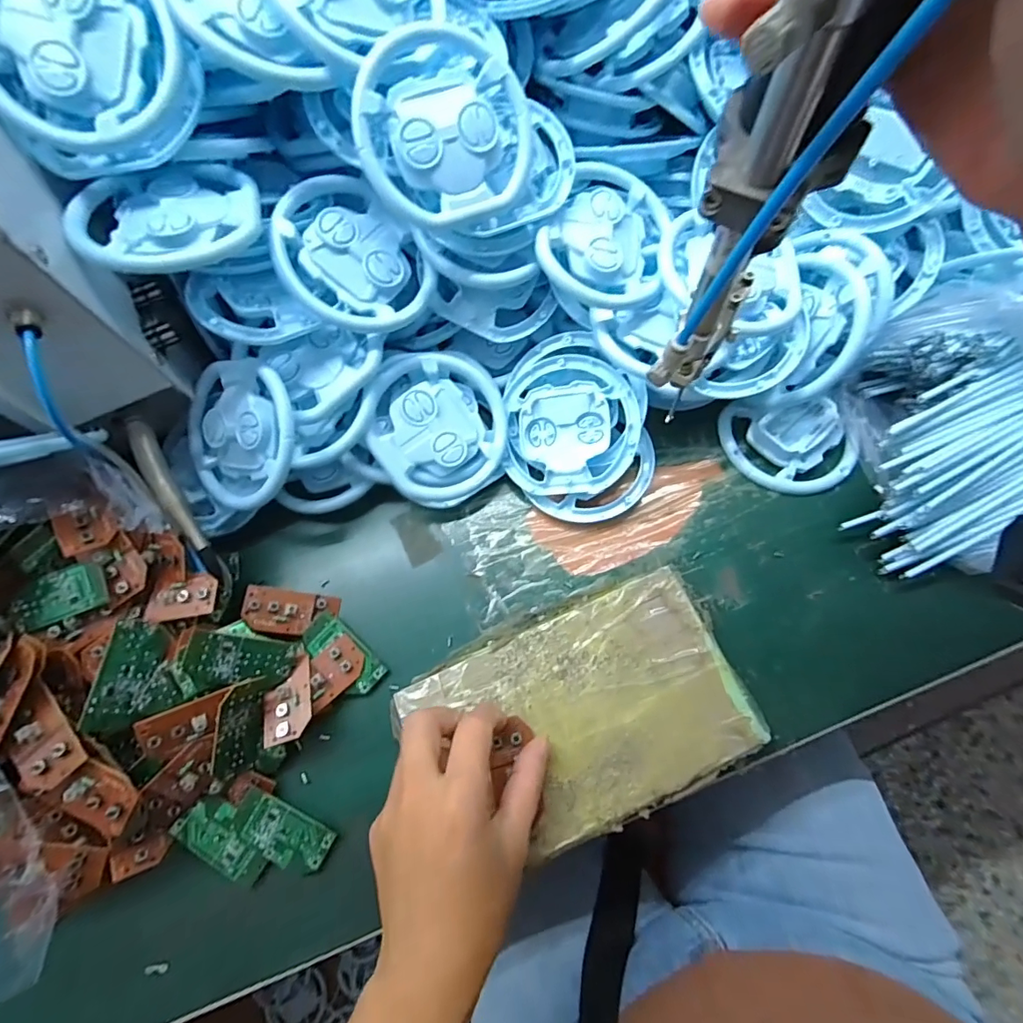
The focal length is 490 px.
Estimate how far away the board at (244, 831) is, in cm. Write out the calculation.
Endpoints: (199, 801), (318, 871)
Real size ≈ 8.4 cm
Size in the image = √((318 − 199)² + (871 − 801)²) = 138 px
Depth = focal length × real size / size in the image = 490 × 8.4 / 138 = 29.8 cm
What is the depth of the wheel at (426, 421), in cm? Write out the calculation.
Endpoints: (435, 352), (435, 507)
Real size ≈ 11.4 cm
Size in the image = 507 − 352 = 155 px
Depth = focal length × real size / size in the image = 490 × 11.4 / 155 = 36.0 cm
